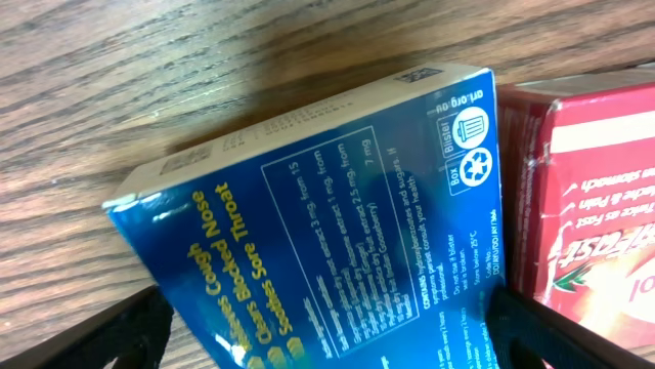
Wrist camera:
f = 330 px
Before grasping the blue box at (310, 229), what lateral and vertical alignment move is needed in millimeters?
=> left: 3 / up: 33
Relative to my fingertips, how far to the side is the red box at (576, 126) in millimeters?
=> right: 54
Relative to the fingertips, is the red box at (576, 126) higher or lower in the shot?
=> higher
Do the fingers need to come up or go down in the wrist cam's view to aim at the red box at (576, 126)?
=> up
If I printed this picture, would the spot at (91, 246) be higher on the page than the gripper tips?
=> yes
